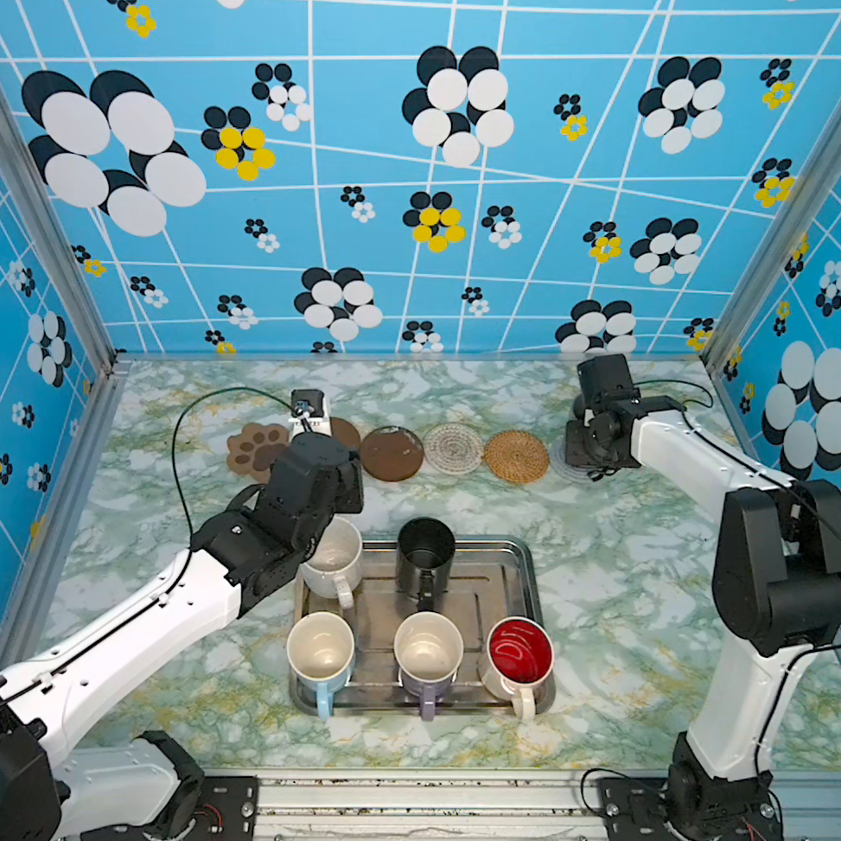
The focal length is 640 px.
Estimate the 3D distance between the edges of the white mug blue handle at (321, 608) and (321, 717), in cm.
12.4
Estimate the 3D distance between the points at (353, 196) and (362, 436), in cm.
39.6
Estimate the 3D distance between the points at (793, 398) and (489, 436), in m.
0.497
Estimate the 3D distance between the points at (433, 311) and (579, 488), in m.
0.422
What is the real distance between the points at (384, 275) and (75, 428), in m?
0.636
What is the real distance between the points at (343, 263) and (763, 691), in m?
0.850
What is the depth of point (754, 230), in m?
1.047
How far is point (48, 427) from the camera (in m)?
1.092
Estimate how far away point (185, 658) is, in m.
0.875
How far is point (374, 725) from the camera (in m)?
0.818
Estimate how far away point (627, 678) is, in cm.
85.3
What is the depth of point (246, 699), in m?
0.840
